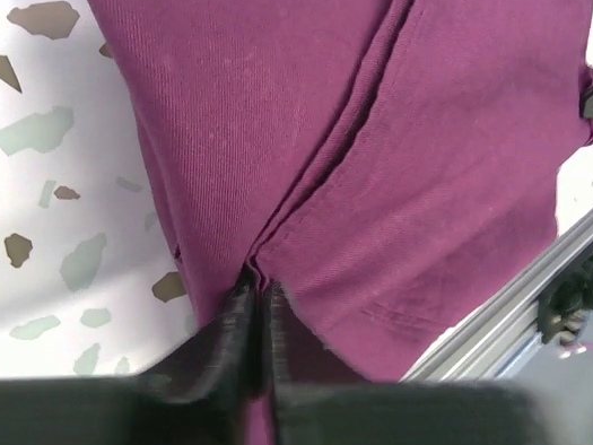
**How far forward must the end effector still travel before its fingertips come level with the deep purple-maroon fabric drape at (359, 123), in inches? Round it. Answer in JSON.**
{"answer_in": 3}

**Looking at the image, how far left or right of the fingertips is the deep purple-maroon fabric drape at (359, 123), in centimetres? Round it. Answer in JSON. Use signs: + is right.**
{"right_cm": 4}

